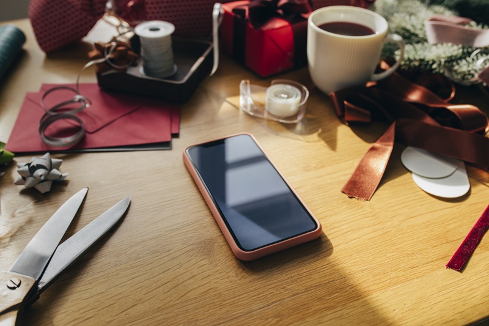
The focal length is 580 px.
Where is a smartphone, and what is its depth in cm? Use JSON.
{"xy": [249, 197], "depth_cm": 51.1}
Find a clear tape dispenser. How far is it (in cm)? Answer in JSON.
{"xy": [274, 100], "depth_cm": 60.3}
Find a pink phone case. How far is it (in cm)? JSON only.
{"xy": [225, 228], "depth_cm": 49.0}
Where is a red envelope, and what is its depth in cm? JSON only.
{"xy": [98, 122], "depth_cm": 59.7}
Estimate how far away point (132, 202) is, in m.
0.52
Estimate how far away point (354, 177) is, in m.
0.55
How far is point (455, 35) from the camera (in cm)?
63.5
